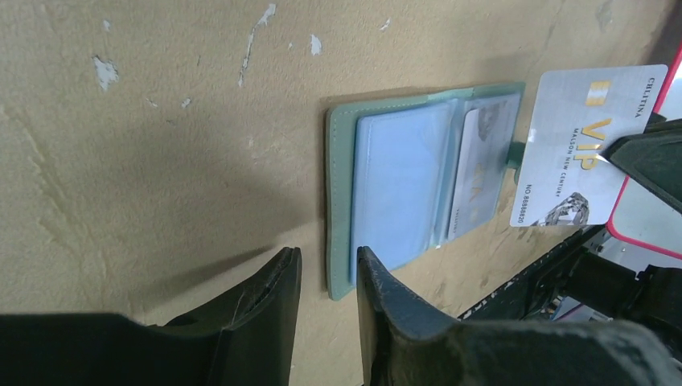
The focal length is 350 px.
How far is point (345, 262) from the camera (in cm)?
18.3
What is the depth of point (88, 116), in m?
0.099
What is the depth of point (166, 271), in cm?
13.0
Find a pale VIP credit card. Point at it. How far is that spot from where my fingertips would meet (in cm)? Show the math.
Where the fingertips would meet: pixel (328, 255), depth ≈ 14.8 cm
Pale VIP credit card: pixel (595, 102), depth ≈ 15.6 cm
Forward = object depth - fingertip depth = 15.6 - 14.8 = 0.8 cm
Right of the fingertips ≈ 12.2 cm
Down from the fingertips ≈ -6.8 cm
Straight-line distance = sqrt(forward^2 + right^2 + down^2) = sqrt(0.8^2 + 12.2^2 + (-6.8)^2) = 14.0 cm
